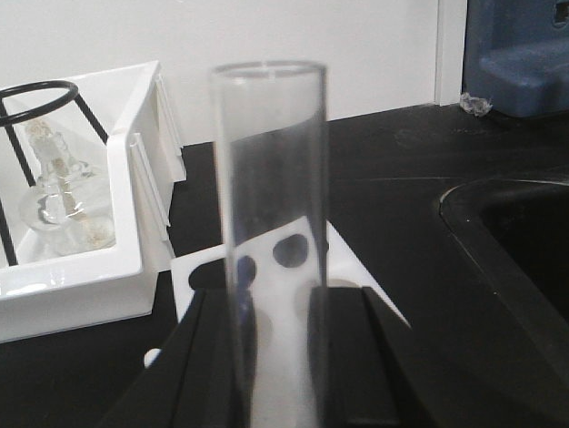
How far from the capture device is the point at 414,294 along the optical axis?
0.925 ft

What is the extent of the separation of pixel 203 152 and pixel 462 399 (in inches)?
17.72

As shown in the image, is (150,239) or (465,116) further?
(465,116)

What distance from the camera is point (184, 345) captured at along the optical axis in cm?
8.8

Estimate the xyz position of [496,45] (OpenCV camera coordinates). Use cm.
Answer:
(22.0, -17.6, 46.6)

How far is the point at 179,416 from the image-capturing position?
7.0 centimetres

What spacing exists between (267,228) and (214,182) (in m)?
0.36

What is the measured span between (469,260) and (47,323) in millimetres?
274

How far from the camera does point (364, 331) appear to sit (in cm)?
9.2

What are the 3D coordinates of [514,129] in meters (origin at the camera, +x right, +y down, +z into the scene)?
(0.227, -0.083, 0.444)

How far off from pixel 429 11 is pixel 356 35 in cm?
7.9

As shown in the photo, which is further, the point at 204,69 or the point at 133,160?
the point at 204,69

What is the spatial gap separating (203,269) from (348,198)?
0.748 ft

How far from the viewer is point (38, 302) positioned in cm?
26.8

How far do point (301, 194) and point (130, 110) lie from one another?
246mm

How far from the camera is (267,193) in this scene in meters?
0.08

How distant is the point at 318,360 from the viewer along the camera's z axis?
8.6cm

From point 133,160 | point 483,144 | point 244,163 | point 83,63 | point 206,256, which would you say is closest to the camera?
point 244,163

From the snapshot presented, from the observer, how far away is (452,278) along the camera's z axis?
0.29m

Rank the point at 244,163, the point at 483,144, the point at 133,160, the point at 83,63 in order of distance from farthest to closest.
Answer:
the point at 83,63 > the point at 483,144 > the point at 133,160 > the point at 244,163

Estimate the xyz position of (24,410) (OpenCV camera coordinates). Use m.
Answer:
(-0.143, 0.107, 0.249)

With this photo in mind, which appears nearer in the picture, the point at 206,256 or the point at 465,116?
the point at 206,256

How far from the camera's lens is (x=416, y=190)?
0.38 meters
